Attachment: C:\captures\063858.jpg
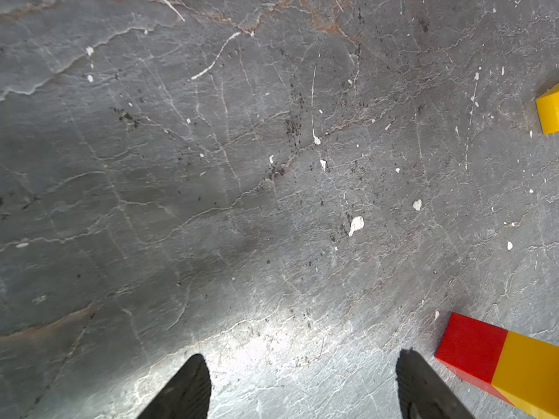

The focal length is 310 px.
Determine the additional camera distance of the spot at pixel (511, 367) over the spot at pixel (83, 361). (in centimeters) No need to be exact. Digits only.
4
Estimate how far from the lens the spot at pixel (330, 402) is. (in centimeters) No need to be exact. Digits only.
17
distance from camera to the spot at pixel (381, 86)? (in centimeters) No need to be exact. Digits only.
18
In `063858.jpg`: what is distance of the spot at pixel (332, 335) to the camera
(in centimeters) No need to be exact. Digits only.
17
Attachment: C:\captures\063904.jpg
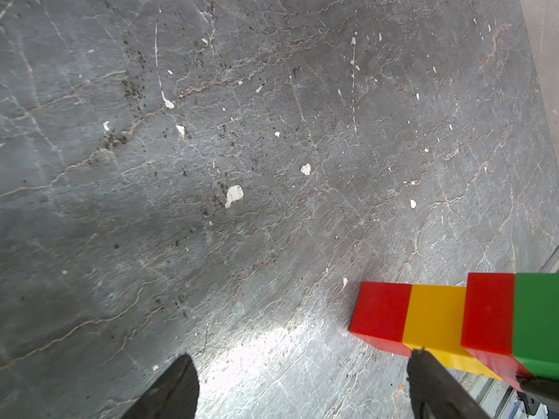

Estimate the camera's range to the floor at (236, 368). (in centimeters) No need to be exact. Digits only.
15
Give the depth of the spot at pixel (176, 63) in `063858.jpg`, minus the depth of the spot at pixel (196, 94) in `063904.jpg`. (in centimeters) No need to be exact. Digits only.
-2
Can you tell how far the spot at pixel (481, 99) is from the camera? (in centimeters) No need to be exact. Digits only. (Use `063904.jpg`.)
35
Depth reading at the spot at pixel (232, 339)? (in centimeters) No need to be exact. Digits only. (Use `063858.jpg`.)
14
